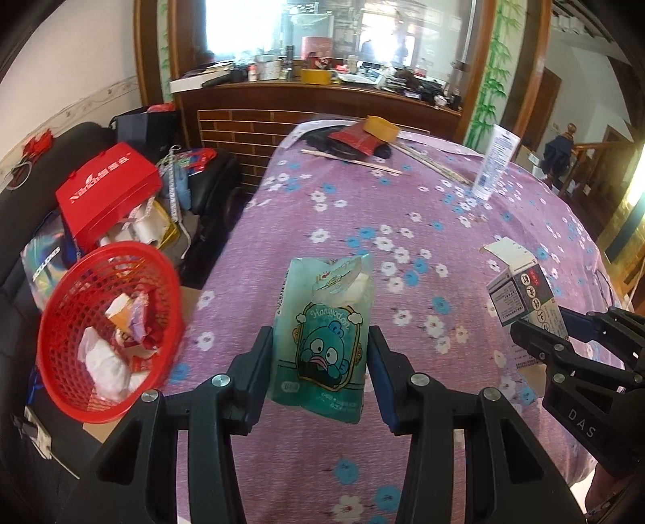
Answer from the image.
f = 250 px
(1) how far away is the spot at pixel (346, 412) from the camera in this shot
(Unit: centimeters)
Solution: 9.5 centimeters.
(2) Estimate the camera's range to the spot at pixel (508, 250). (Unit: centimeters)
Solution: 14.9 centimeters.
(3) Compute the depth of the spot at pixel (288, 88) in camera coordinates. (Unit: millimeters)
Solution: 706 millimeters.
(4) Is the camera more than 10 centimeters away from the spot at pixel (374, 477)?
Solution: Yes.
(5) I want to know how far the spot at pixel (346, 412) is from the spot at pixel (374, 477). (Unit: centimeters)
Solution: 10.9 centimeters.
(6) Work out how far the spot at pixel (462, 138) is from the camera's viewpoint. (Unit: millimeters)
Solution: 752 millimeters.
